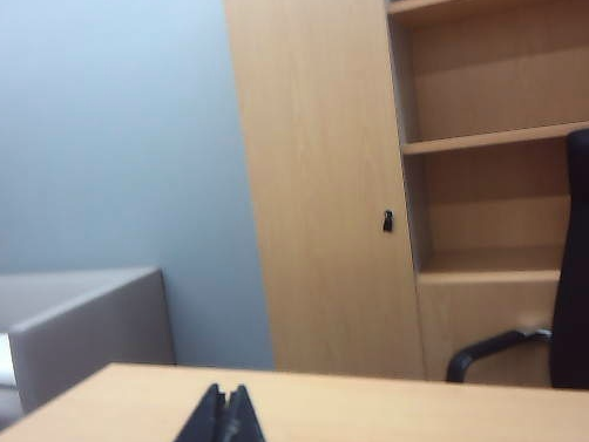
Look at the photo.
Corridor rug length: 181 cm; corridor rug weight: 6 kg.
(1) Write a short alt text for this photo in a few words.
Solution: Office corner with desk and furniture
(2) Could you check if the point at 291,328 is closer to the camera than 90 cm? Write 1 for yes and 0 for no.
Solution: 0
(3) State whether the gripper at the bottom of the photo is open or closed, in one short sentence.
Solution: The gripper looks closed.
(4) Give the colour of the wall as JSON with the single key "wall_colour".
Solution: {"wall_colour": "light blue"}
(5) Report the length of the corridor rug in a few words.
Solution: 181 cm
